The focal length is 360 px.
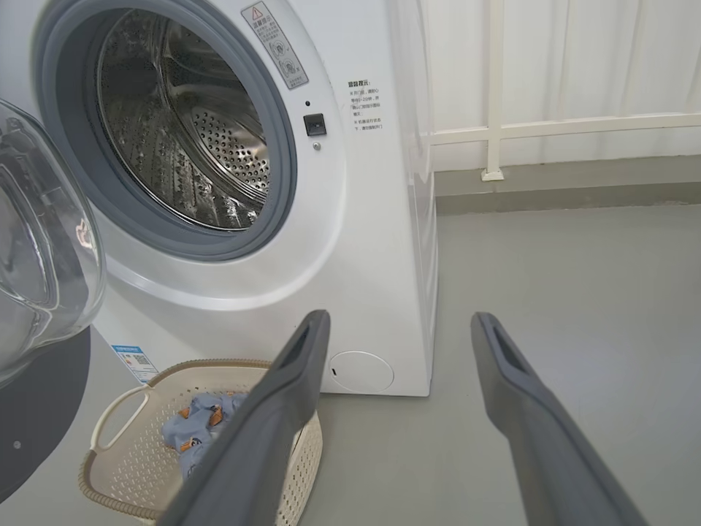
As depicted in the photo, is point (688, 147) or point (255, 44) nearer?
point (255, 44)

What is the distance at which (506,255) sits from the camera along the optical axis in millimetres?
899

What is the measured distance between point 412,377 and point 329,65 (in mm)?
427

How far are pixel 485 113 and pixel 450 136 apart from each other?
0.128m

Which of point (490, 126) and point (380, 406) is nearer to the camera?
point (380, 406)

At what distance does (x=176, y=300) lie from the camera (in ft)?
1.855

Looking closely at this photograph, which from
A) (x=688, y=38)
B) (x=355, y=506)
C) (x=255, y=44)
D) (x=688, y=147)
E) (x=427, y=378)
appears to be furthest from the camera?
(x=688, y=147)

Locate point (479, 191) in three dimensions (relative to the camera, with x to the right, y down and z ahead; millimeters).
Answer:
(397, -221, 1078)

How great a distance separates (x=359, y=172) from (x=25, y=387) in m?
0.385

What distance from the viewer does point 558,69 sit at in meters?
0.967

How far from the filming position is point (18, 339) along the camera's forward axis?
0.312 m

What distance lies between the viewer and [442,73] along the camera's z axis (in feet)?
3.418

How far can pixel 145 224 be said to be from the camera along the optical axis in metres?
0.519

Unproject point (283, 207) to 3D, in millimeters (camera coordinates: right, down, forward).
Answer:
(-80, -66, 446)

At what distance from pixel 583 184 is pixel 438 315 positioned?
2.209ft

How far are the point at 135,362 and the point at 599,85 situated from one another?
1.336m

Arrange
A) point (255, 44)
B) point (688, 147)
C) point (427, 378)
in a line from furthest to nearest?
point (688, 147) > point (427, 378) > point (255, 44)

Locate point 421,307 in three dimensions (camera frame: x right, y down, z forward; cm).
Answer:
(9.5, 6.1, 47.4)

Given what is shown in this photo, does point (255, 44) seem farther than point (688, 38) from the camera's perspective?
No

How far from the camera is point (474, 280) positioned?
838mm

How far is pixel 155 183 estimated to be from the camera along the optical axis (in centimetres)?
55.4

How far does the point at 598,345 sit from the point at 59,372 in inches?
31.01

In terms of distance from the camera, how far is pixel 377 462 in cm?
52.1
